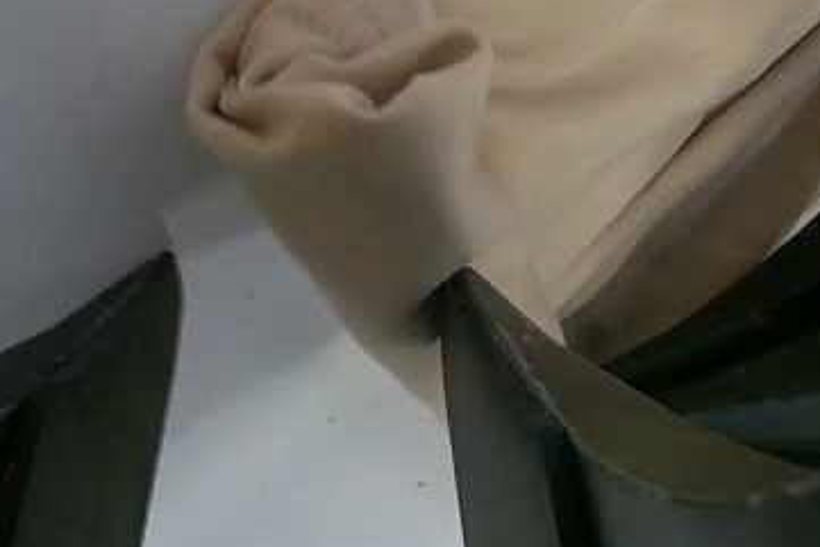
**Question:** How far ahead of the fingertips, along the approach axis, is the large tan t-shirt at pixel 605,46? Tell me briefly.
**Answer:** About 0.055 metres along the axis.

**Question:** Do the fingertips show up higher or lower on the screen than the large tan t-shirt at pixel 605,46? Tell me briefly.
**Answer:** The fingertips are lower in the picture.

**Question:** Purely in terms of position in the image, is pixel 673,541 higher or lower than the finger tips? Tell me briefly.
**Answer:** Pixel 673,541 is lower in the image.

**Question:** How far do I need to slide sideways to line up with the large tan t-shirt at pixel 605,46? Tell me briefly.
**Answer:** It's 0.059 metres to the right.

